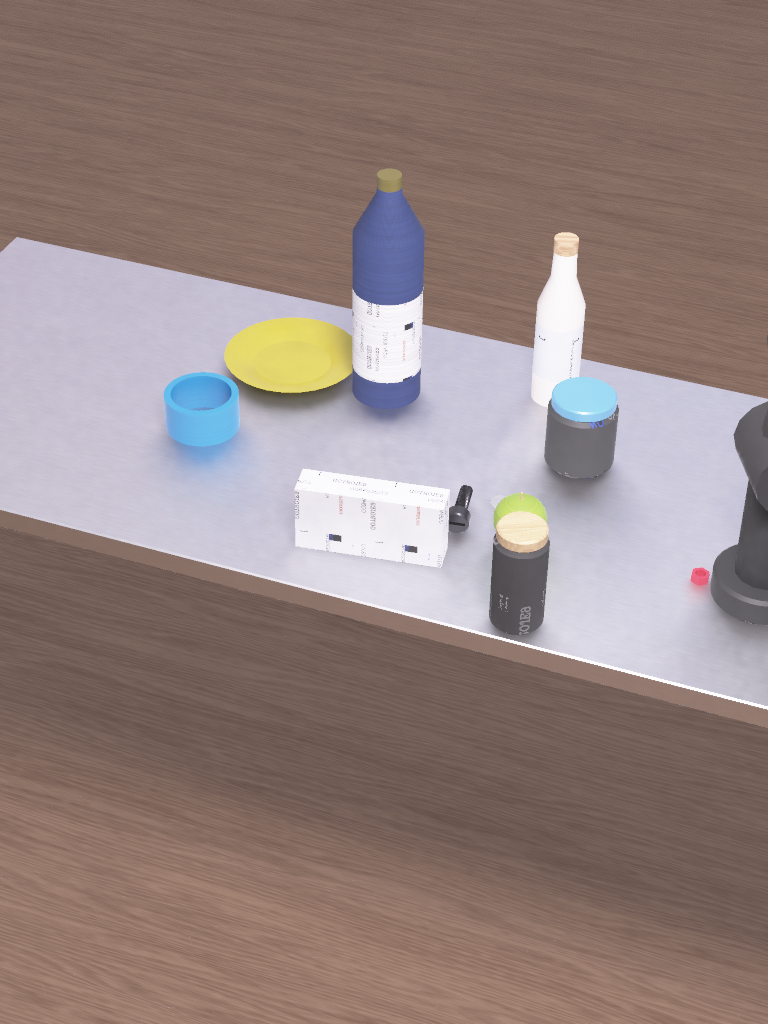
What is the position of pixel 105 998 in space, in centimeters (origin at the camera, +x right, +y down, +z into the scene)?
(-39.4, 68.8, 272.4)

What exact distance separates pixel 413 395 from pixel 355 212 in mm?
2105

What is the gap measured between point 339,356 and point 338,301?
1672 mm

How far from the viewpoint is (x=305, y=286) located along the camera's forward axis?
423.2cm

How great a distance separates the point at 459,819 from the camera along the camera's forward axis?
118.09 inches

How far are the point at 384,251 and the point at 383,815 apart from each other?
1047mm

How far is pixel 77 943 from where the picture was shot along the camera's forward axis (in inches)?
110.23

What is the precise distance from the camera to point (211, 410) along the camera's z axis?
7.762 ft

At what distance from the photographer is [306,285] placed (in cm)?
423.6

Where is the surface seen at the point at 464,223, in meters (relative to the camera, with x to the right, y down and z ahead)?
(0.186, -0.668, 4.458)

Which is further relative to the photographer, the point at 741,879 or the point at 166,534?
the point at 741,879

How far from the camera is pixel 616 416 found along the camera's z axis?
231.1cm

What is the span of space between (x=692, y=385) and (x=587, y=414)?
27.9 cm

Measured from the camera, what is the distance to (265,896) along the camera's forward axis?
287.3 cm

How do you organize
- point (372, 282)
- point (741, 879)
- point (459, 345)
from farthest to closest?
point (741, 879), point (459, 345), point (372, 282)

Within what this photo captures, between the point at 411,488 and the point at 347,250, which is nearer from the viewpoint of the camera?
the point at 411,488

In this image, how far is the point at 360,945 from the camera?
2803mm
